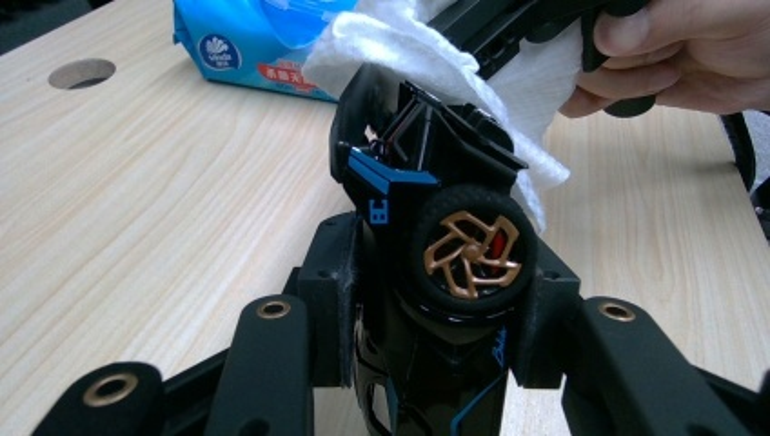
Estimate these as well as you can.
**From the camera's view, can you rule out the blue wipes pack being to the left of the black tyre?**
no

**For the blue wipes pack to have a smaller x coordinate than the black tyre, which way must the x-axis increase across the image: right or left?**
right

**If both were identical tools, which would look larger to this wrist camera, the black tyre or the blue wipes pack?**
the black tyre

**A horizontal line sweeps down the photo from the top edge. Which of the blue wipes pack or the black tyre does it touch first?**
the blue wipes pack

